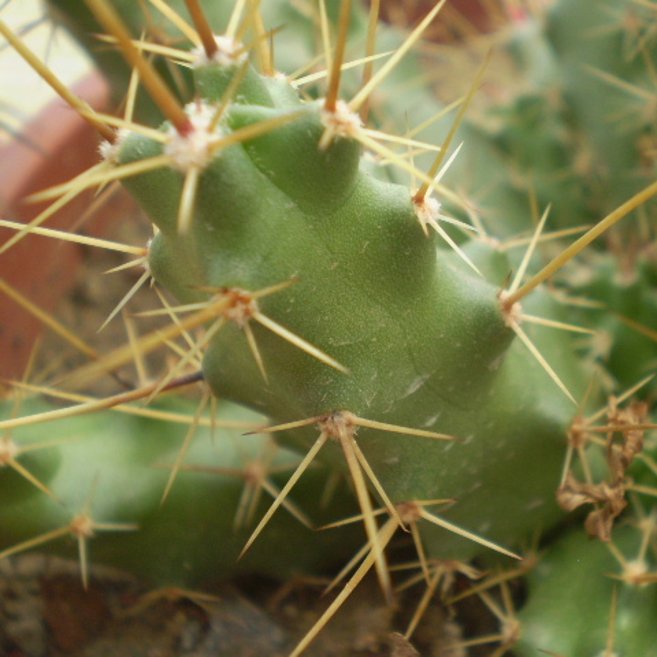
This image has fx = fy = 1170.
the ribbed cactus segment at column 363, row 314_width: 22 mm
